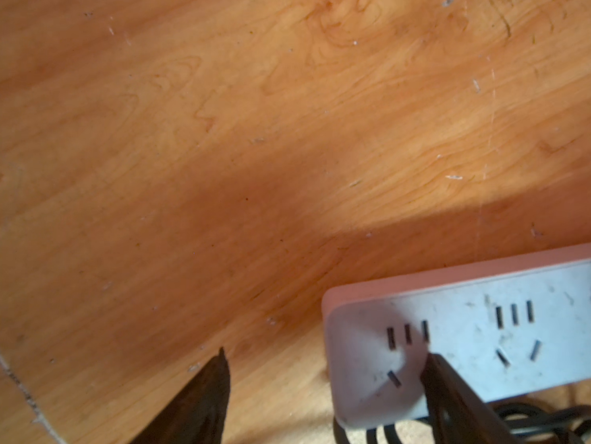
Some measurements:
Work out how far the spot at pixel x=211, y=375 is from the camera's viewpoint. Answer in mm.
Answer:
approximately 87 mm
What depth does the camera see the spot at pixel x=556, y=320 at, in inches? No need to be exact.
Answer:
approximately 4 in
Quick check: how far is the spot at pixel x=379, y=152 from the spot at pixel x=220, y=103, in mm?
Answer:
approximately 75 mm
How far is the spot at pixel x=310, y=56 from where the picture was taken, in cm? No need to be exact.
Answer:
approximately 12 cm
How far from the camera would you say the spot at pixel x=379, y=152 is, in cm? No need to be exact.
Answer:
approximately 12 cm
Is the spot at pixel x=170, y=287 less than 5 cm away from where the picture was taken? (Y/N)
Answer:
N
